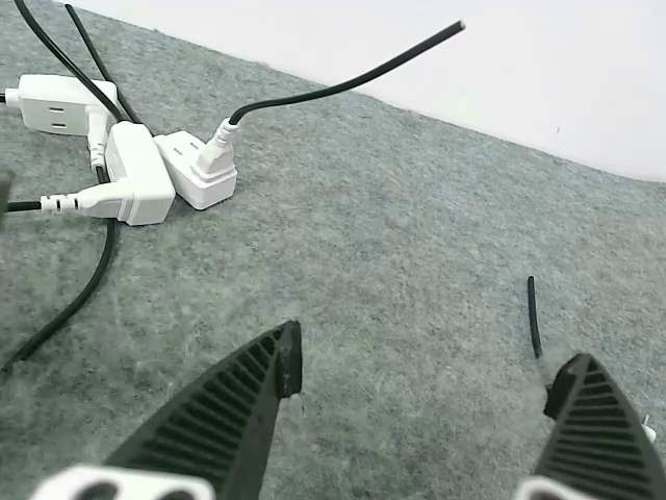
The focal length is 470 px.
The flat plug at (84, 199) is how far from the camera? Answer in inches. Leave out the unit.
8.6
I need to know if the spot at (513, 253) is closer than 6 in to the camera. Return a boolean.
false
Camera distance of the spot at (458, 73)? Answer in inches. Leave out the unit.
17.1
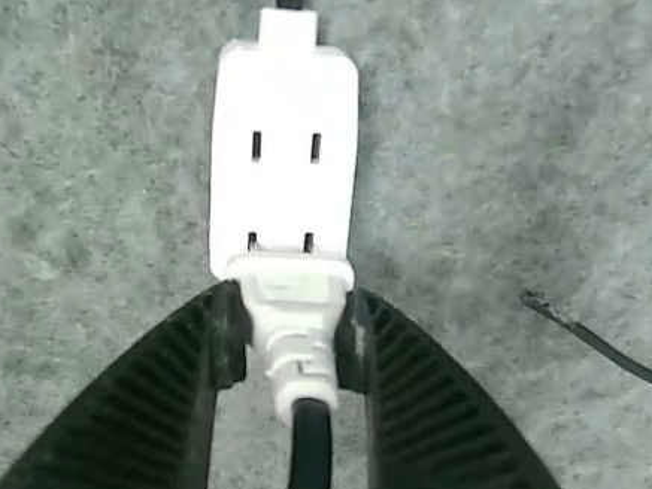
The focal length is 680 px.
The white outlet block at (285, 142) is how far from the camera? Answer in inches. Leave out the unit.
5.3
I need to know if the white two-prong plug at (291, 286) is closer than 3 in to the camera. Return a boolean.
false
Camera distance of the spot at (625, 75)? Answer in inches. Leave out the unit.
6.3
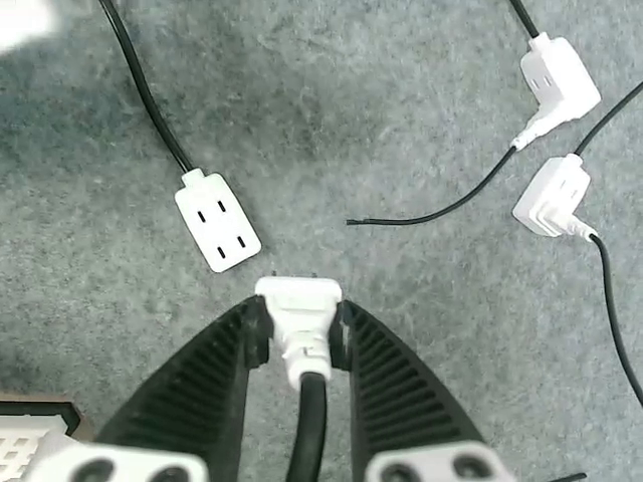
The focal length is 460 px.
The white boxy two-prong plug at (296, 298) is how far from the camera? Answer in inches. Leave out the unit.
5.3
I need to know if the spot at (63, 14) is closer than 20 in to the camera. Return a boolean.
true
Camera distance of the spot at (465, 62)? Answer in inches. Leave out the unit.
11.9
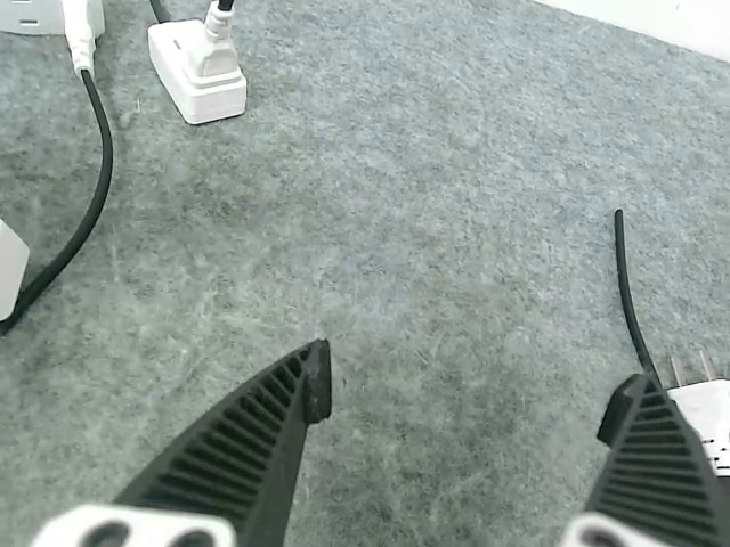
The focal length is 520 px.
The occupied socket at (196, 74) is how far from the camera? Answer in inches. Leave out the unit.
8.4
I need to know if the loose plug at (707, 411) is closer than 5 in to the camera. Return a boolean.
false
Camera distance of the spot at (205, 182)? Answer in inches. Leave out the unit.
8.5
